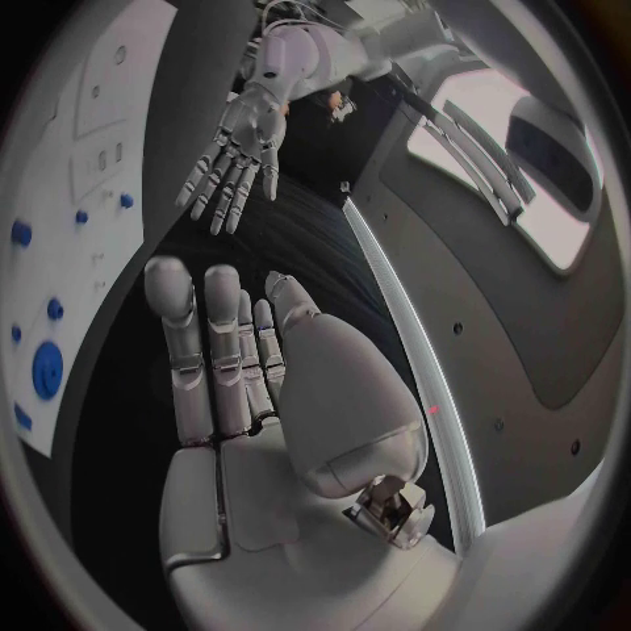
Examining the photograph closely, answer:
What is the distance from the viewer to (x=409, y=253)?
1.52m

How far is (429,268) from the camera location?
1.30m

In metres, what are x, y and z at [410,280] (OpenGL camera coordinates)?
(0.925, 0.248, -1.462)

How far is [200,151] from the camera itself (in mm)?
395

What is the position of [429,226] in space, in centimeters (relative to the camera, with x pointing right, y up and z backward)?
(109.5, 64.5, -133.6)

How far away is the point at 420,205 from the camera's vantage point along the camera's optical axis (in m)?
1.46

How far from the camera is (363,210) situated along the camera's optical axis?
92.83 inches

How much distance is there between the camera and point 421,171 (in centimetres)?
144.8

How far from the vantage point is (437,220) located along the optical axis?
126.2cm

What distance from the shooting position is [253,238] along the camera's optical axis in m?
1.05

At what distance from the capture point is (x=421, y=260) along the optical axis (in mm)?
1383
